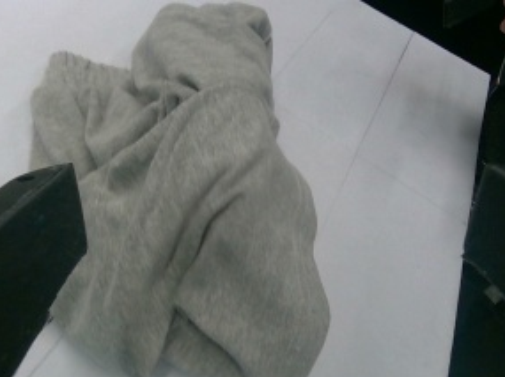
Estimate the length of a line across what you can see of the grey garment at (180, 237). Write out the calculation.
True size ≈ 18.4 cm
Edges: (151, 26), (199, 375)
Size in pixels = sqrt((199 - 151)^2 + (375 - 26)^2) = 352 px
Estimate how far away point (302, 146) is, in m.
0.30
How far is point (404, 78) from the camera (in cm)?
39.8
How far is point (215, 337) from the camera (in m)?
0.17
